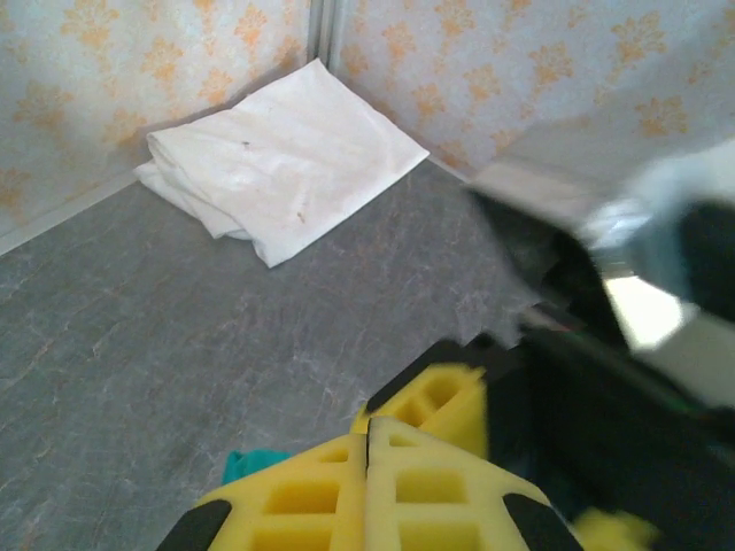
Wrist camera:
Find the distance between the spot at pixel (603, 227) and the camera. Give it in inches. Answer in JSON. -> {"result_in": 3.2}
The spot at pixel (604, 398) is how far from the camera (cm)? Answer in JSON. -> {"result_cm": 11.3}
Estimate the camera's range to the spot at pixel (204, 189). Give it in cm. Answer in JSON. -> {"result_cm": 51.8}
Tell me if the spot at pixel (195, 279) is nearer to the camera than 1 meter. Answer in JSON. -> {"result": true}
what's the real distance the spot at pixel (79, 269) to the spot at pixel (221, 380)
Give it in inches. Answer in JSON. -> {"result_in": 7.6}
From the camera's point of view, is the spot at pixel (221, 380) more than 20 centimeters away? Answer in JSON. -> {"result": true}
